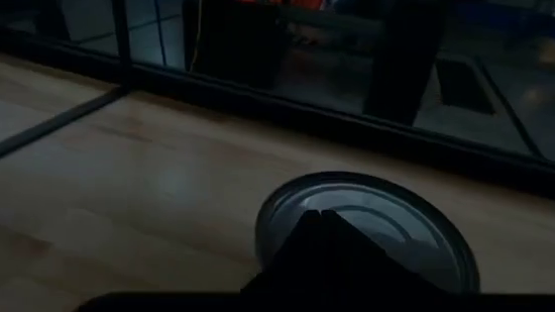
How far off is pixel (112, 108) from whoever took this picture in inches? No need to be exact. Tell me briefly.
Roughly 10in.

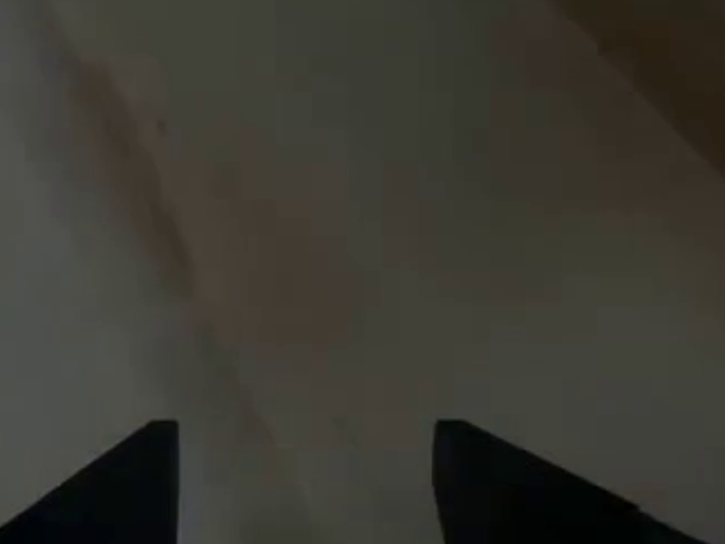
How far off is pixel (580, 113) from whoever took this picture in inches? No need to be exact. Tell me briefly.
Roughly 7in.

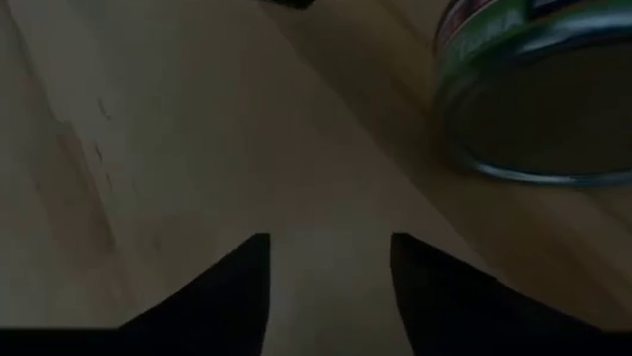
How far off is pixel (408, 241) from whoever took this picture in inches? No need to be exact. Tell me briefly.
Roughly 4in.

